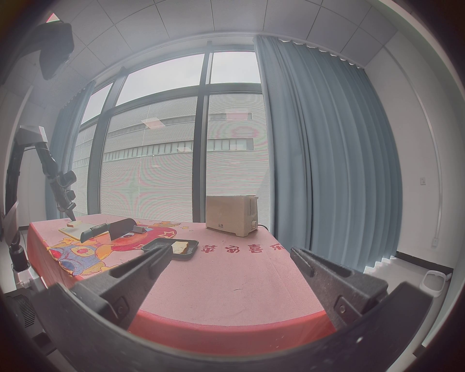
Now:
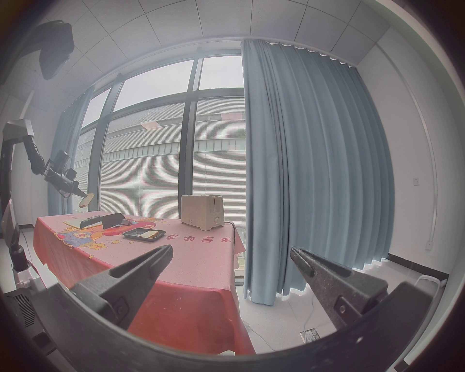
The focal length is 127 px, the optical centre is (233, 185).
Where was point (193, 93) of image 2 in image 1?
[205, 87]
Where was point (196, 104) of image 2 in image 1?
[208, 99]
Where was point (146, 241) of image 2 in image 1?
[179, 259]
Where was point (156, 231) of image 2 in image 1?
[186, 243]
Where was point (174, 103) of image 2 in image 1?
[184, 97]
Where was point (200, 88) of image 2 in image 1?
[211, 81]
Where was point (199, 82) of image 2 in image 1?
[211, 75]
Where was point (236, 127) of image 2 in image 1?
[253, 123]
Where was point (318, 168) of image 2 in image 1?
[337, 168]
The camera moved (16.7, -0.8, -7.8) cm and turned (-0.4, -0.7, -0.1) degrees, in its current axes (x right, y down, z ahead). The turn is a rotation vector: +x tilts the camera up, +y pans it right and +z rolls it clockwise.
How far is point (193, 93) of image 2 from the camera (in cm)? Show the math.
In image 1: (205, 87)
Lens distortion: too large to triangulate
Estimated depth: about 112.7 cm
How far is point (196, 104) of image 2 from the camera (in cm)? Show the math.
In image 1: (208, 99)
Lens distortion: too large to triangulate
Estimated depth: about 117.3 cm
